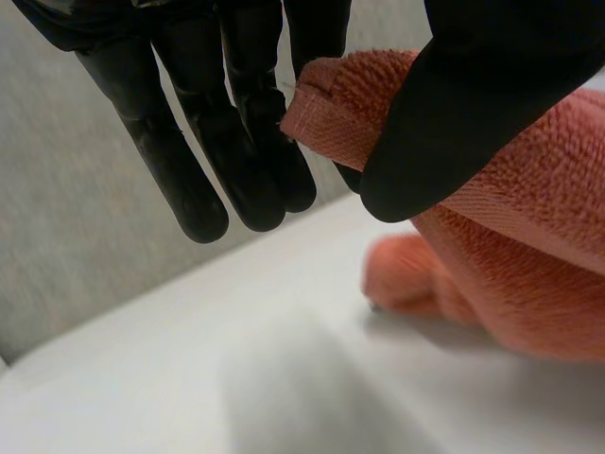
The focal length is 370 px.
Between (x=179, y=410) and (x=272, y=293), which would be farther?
(x=272, y=293)

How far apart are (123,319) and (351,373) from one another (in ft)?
1.349

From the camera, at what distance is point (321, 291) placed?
14.49 inches

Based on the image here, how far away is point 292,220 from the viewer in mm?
653

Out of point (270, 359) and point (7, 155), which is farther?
point (7, 155)

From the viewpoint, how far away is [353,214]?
0.553 meters

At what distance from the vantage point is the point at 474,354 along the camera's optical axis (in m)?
0.223

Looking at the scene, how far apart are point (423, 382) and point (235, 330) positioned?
200 mm

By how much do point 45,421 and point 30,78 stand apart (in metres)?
0.441

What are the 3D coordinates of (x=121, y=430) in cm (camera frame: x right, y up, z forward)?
(-14.4, -15.8, 29.0)

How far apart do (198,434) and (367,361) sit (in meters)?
0.125

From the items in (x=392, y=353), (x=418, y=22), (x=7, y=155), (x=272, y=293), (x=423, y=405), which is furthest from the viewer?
(x=418, y=22)

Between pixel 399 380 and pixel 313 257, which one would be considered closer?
pixel 399 380

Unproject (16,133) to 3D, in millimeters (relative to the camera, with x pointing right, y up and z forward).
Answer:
(-403, 135, 516)

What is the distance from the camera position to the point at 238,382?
0.286m

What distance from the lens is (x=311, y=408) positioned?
23.5 centimetres

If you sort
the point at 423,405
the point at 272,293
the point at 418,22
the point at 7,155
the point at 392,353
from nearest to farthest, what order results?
the point at 423,405
the point at 392,353
the point at 272,293
the point at 7,155
the point at 418,22

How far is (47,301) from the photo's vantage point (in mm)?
571

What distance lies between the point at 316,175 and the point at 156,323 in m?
0.351

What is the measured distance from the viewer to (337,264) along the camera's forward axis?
0.412 meters

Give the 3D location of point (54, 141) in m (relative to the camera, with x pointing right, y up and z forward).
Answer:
(-0.359, 0.128, 0.531)

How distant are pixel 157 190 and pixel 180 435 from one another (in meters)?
0.412

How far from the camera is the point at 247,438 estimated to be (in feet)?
0.760
